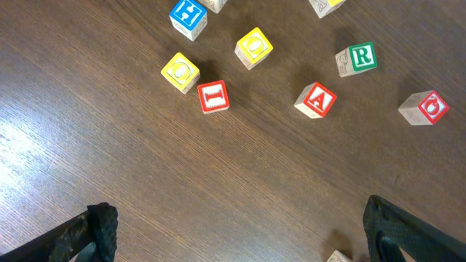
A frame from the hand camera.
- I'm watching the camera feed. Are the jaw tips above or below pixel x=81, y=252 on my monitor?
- above
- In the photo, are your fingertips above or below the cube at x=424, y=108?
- below
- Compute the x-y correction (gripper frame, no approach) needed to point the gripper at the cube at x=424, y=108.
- 22.7 cm to the right, 2.5 cm down
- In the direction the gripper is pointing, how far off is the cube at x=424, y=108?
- around 19.1 cm
